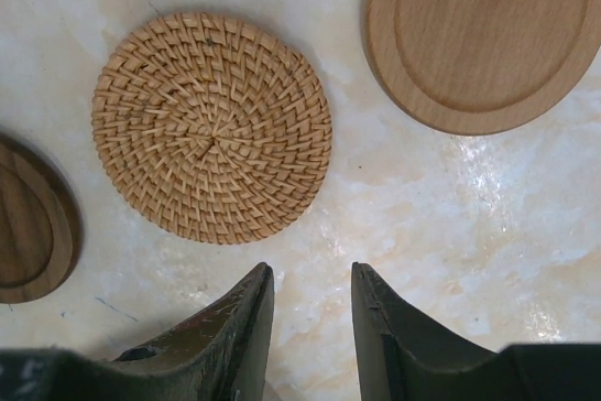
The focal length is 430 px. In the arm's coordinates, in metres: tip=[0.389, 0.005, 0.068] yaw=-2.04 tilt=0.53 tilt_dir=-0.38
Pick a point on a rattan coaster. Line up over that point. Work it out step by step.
Rattan coaster: pixel (211, 117)
Going straight down, the gripper lands at: (320, 220)
Error right in the image ≈ -0.045 m
Error up in the image ≈ 0.047 m
Image right, in the arm's axes = (cos(yaw), sin(yaw)) = (cos(-2.04), sin(-2.04)) = (-0.452, -0.892)
Image up, in the arm's axes = (-sin(yaw), cos(yaw)) = (0.892, -0.452)
Move = error right × image right + error up × image up = -0.045 × (-0.452, -0.892) + 0.047 × (0.892, -0.452) = (0.062, 0.019) m
New position = tip + move = (0.389, 0.005) + (0.062, 0.019) = (0.451, 0.024) m
Distance to move = √(0.062² + 0.019²) = 0.065 m
Lined up already (within 0.02 m)? 0.065 ≥ 0.02, so no
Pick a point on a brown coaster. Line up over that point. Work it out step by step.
Brown coaster: pixel (483, 34)
Going straight down, the gripper lands at: (320, 220)
Error right in the image ≈ 0.061 m
Error up in the image ≈ 0.079 m
Image right, in the arm's axes = (cos(yaw), sin(yaw)) = (cos(-2.04), sin(-2.04)) = (-0.452, -0.892)
Image up, in the arm's axes = (-sin(yaw), cos(yaw)) = (0.892, -0.452)
Move = error right × image right + error up × image up = 0.061 × (-0.452, -0.892) + 0.079 × (0.892, -0.452) = (0.043, -0.090) m
New position = tip + move = (0.389, 0.005) + (0.043, -0.090) = (0.432, -0.085) m
Distance to move = √(0.043² + (-0.090)²) = 0.100 m
Lined up already (within 0.02 m)? 0.100 ≥ 0.02, so no
